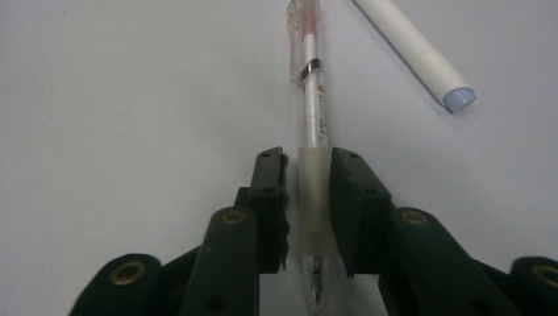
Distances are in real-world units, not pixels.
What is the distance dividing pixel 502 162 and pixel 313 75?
3.37 inches

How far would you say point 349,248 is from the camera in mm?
75

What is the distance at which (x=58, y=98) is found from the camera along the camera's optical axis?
12.9 centimetres

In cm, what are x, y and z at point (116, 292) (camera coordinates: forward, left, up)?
(5.1, 2.9, -2.4)

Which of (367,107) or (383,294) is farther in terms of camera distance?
(367,107)

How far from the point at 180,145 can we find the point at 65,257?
0.189ft

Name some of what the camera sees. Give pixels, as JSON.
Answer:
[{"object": "clear pen", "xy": [313, 99]}]

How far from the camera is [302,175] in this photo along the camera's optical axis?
9.3 centimetres

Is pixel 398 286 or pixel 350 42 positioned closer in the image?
pixel 398 286

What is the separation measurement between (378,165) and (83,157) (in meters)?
0.122

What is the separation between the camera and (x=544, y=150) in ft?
0.389

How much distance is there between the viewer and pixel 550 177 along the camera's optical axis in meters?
0.114

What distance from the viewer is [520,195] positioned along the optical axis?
111mm

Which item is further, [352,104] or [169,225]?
[352,104]

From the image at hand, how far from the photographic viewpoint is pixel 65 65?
136mm

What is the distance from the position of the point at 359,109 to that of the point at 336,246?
6.5 centimetres

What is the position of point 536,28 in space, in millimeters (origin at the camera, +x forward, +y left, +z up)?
(145, -131, 66)

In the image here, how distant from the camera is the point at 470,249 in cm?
10.4
